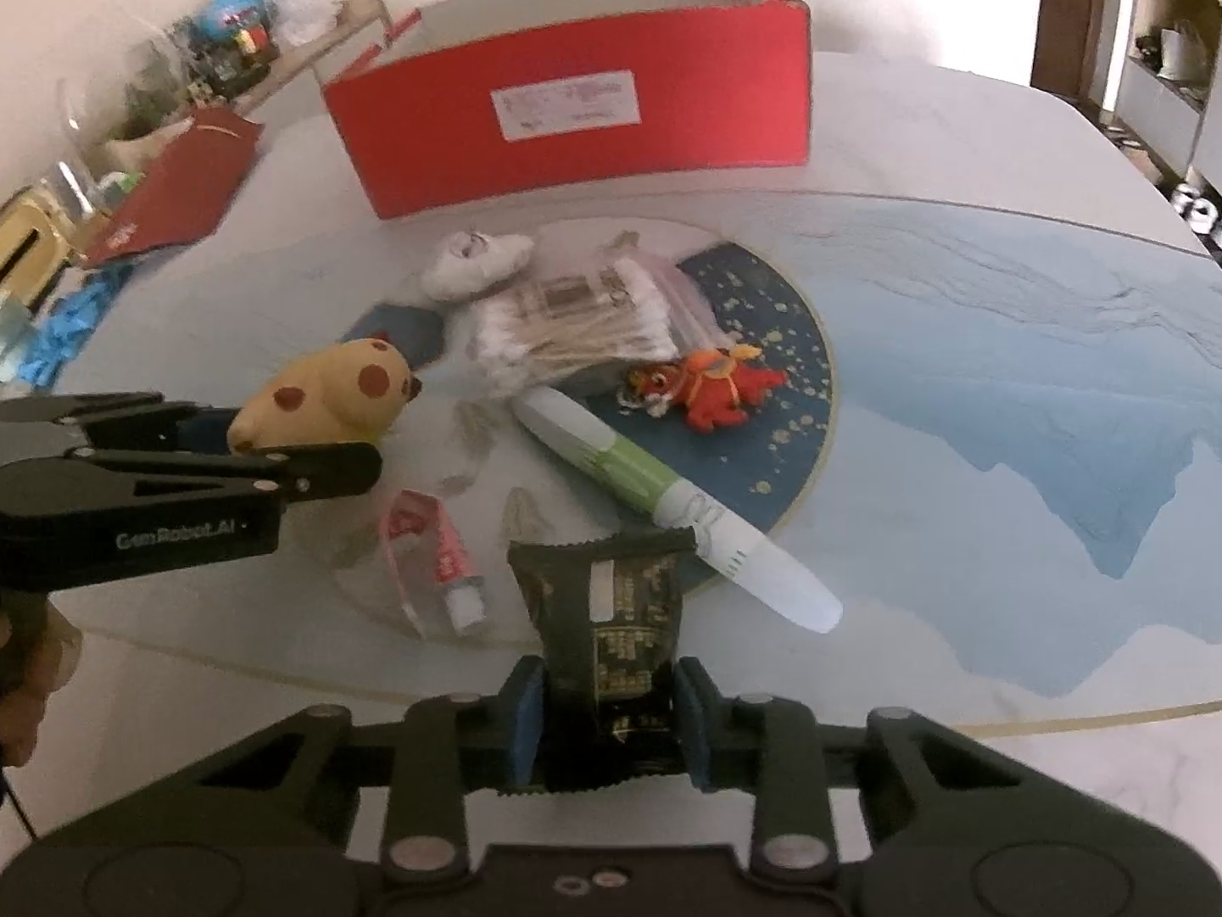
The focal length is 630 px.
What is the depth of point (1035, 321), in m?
0.238
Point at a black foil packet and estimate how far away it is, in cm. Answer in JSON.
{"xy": [604, 604], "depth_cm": 13.3}
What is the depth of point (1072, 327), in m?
0.233
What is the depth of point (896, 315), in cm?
25.0
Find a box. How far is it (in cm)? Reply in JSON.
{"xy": [538, 80], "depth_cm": 28.2}
